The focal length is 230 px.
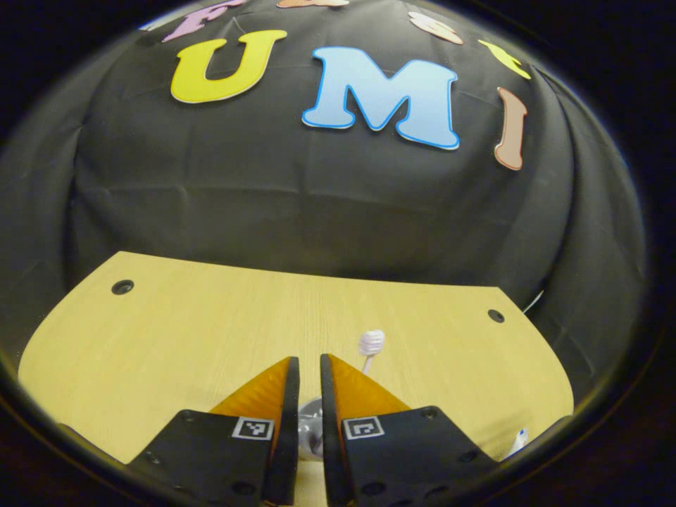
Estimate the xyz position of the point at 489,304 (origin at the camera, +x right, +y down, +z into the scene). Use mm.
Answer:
(440, 158, 521)

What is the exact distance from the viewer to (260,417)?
6.8 centimetres

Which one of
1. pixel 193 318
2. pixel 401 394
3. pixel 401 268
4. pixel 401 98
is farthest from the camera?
pixel 401 268

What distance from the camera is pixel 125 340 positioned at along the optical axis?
0.751 ft

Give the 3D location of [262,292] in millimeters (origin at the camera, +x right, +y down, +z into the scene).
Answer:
(-161, 96, 456)

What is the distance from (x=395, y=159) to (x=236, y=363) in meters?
0.62

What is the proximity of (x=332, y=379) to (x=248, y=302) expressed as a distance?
356 mm

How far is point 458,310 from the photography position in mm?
484

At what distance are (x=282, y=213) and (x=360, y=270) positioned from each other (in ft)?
0.99

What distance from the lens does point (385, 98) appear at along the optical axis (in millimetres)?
450

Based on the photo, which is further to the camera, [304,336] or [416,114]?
[416,114]

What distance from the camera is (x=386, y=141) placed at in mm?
514

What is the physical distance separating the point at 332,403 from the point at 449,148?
689mm

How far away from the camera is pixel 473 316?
46.6cm

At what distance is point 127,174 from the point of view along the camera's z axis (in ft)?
1.40

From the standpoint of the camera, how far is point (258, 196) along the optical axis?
54.5 cm

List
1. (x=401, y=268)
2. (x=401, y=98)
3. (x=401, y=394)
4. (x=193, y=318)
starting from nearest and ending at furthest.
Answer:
(x=401, y=394), (x=193, y=318), (x=401, y=98), (x=401, y=268)

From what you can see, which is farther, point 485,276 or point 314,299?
point 485,276

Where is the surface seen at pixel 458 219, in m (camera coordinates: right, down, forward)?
(0.383, -0.121, 0.634)

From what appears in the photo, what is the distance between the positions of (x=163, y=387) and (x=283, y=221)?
51.4 cm

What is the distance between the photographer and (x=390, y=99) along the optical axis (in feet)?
1.48

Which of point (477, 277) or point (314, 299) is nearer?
point (314, 299)

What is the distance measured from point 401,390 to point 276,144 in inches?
25.19
